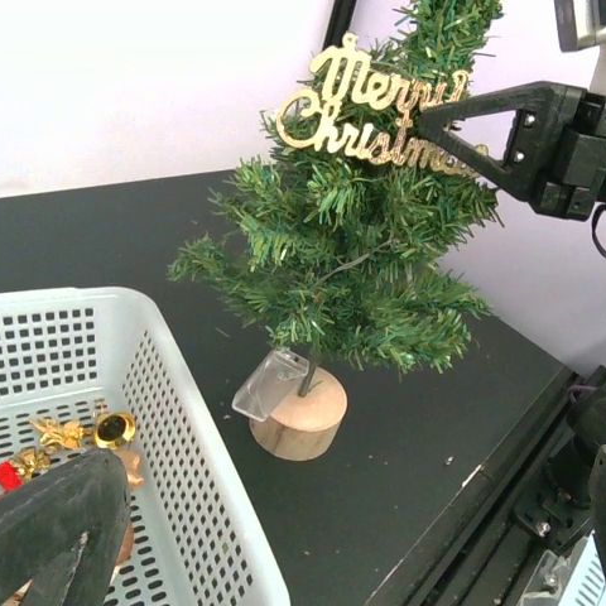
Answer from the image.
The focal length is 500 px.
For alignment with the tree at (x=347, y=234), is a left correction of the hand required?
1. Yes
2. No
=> 1
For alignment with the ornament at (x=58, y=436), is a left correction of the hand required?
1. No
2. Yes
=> 2
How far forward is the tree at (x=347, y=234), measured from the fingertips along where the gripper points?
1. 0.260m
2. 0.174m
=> 1
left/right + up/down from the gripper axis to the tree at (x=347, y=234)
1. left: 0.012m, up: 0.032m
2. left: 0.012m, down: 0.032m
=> 2
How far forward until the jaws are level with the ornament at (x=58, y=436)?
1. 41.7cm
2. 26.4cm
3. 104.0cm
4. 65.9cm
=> 2
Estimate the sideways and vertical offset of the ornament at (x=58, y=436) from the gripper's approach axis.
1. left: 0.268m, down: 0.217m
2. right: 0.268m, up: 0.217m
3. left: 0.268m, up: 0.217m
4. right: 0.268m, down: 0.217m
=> 1
